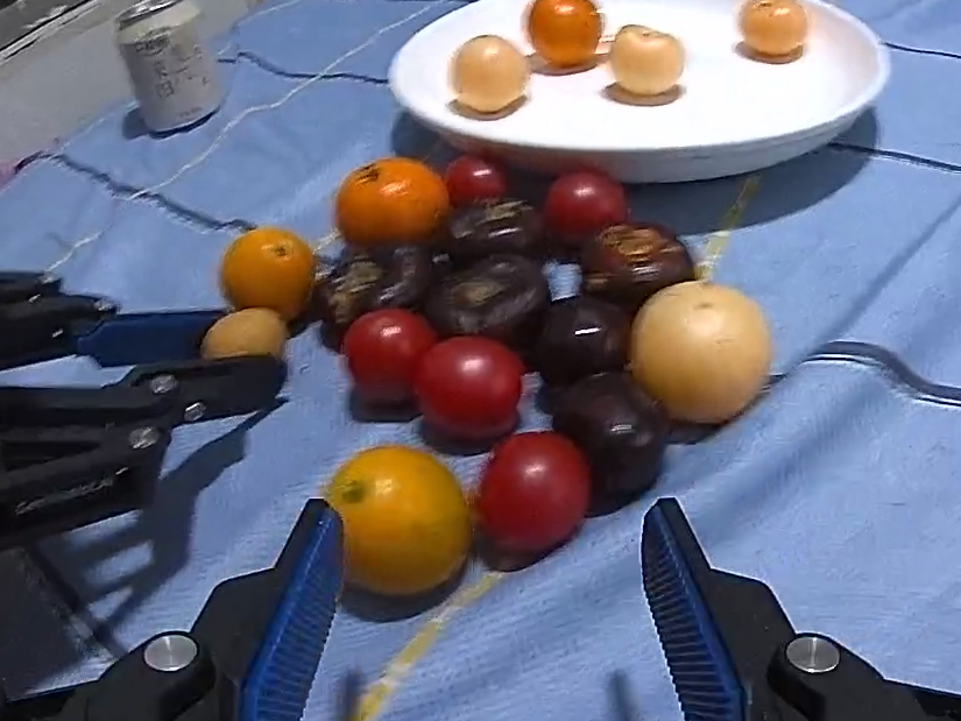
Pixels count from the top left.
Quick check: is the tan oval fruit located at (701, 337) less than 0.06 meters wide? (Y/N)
Y
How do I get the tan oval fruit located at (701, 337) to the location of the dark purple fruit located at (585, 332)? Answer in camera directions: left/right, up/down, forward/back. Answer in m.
left: 0.03 meters; up: 0.00 meters; forward: 0.02 meters
